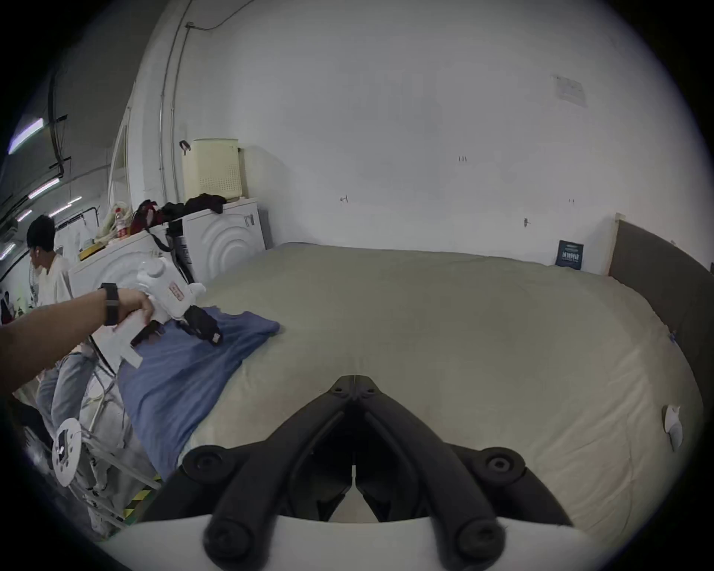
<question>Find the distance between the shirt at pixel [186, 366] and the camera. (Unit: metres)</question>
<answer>Approximately 0.343 m.</answer>
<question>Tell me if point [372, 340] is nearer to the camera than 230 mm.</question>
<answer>no</answer>
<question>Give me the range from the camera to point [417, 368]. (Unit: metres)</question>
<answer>Maybe 0.353 m.</answer>
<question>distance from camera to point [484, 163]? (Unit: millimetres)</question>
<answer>I'd estimate 757 mm.</answer>
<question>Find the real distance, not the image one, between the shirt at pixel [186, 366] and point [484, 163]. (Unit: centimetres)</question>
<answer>I get 128.5 cm.</answer>
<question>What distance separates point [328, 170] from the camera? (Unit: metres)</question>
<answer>1.077 m, roughly.</answer>
